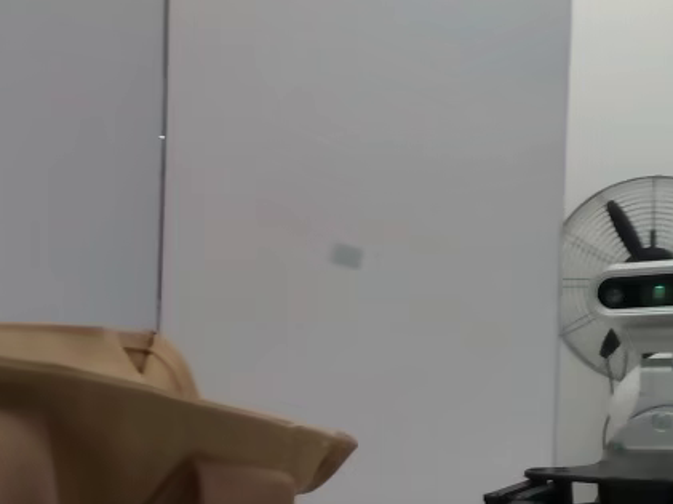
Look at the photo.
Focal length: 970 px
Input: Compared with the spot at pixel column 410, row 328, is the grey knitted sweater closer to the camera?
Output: no grey knitted sweater in view
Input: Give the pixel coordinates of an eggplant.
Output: not found
Input: what is distance of the spot at pixel column 493, row 316 to the camera
Measure in inches.
Output: 36.4in
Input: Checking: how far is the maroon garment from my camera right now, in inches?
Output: not in the image
Input: The fan: more than 200in from the lens or not?
Output: no
